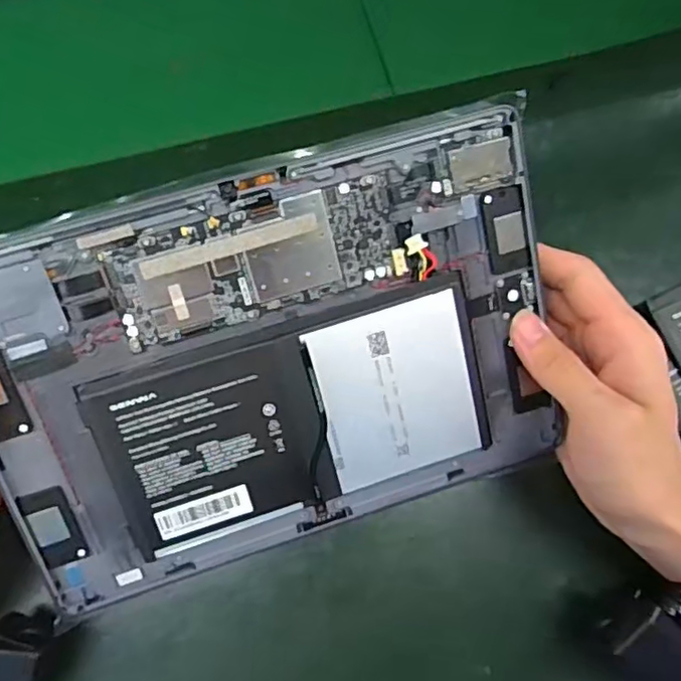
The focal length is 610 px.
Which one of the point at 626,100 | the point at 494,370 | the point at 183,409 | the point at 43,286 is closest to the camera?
the point at 43,286

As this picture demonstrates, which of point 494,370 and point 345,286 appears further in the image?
point 494,370

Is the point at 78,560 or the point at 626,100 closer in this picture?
the point at 78,560

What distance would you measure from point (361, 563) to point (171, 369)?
144mm

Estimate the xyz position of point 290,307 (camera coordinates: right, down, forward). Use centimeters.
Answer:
(-2.2, -1.4, 26.8)

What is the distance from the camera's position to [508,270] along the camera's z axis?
28.6 centimetres

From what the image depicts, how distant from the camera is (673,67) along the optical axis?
39.0 centimetres

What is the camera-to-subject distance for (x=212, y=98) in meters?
0.406

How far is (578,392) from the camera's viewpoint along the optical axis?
0.266m

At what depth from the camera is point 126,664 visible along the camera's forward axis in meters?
0.295

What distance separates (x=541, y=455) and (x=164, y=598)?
0.205 meters

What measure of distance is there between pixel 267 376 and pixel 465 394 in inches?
3.79

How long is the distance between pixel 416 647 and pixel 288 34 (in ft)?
1.231

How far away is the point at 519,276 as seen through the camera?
288 millimetres

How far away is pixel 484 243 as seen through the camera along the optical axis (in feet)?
0.923

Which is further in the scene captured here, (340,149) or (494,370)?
(494,370)

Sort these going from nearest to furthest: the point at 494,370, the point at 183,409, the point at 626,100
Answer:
1. the point at 183,409
2. the point at 494,370
3. the point at 626,100

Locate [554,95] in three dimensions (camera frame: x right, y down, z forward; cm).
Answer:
(12.9, -14.7, 37.8)

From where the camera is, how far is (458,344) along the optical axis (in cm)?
28.7

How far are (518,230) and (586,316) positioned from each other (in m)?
0.052

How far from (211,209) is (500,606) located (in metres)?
0.242

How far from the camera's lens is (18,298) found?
0.240 m

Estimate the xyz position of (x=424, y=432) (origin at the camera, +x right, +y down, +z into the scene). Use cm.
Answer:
(4.1, 4.4, 29.6)
